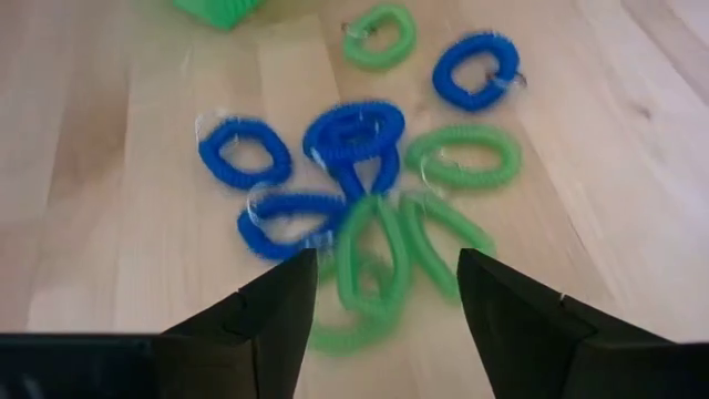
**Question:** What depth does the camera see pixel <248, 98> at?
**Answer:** It's 230 millimeters away.

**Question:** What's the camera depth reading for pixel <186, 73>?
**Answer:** 247 millimeters, roughly.

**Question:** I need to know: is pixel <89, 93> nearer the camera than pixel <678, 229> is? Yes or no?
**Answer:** no

